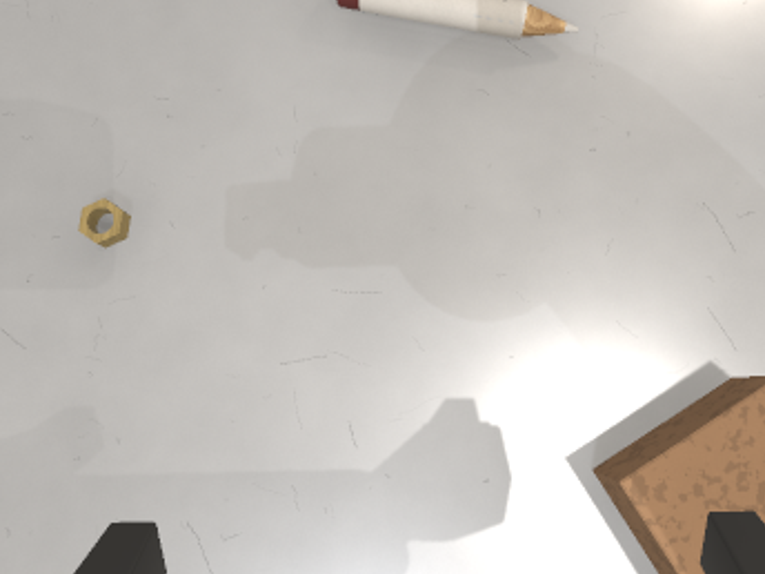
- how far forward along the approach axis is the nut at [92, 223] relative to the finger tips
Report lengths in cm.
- 15.1 cm
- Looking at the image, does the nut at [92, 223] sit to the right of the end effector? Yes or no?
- No
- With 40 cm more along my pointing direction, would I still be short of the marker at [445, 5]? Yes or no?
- No
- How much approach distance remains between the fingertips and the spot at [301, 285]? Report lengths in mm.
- 141 mm
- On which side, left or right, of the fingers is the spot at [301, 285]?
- Left
